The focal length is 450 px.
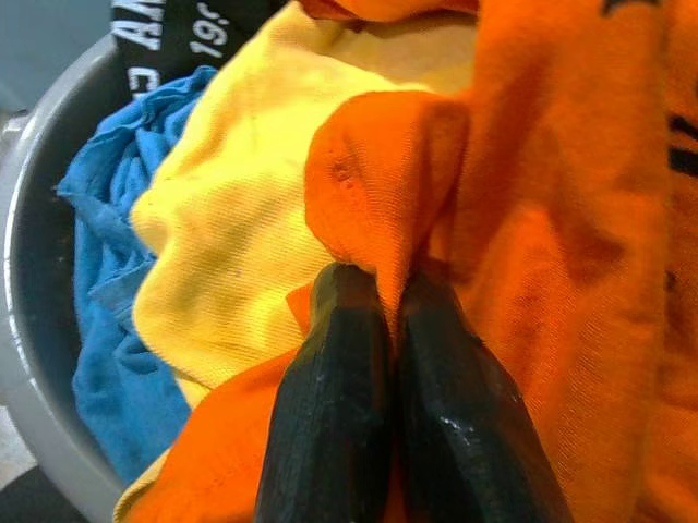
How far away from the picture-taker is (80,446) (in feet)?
0.523

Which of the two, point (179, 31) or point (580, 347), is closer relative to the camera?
point (580, 347)

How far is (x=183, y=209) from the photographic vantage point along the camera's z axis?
4.67 inches

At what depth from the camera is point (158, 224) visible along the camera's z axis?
0.403 feet

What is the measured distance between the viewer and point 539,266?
94mm

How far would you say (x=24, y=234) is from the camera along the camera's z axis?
0.641 feet

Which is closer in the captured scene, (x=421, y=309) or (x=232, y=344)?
(x=421, y=309)

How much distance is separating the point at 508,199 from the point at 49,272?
0.651 feet

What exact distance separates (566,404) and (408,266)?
0.039 metres

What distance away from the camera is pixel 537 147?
96 mm

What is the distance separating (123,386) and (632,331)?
172mm

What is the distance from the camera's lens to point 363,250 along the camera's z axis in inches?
3.32

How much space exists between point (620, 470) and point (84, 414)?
17.5 centimetres

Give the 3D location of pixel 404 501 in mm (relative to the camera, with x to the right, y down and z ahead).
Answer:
(7, 35, 65)

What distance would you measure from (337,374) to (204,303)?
0.073 m

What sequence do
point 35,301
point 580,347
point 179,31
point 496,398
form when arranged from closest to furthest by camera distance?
point 496,398 → point 580,347 → point 35,301 → point 179,31

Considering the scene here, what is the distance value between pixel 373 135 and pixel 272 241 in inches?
1.88

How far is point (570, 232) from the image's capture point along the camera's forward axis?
0.304ft

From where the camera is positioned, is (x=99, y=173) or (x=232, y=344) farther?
(x=99, y=173)

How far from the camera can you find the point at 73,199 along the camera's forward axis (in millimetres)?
200

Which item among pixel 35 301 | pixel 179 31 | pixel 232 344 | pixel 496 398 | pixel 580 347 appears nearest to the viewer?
pixel 496 398

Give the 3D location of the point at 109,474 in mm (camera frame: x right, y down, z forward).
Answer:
(-85, 75, 156)

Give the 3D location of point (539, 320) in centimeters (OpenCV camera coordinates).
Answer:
(3.8, 1.2, 9.0)
